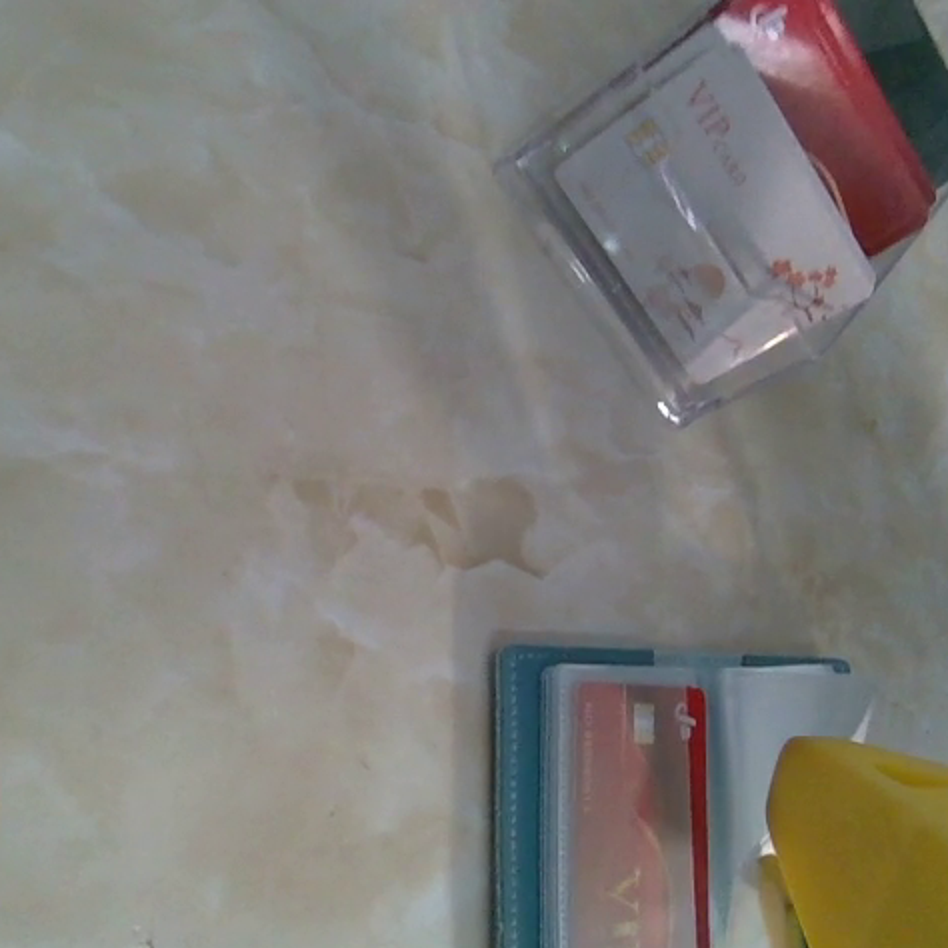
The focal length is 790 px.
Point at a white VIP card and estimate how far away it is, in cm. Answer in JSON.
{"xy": [699, 191], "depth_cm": 23.3}
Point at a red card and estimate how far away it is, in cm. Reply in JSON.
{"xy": [797, 41], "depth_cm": 22.7}
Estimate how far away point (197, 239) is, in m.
0.185
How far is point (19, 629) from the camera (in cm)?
15.2
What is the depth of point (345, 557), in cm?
19.2
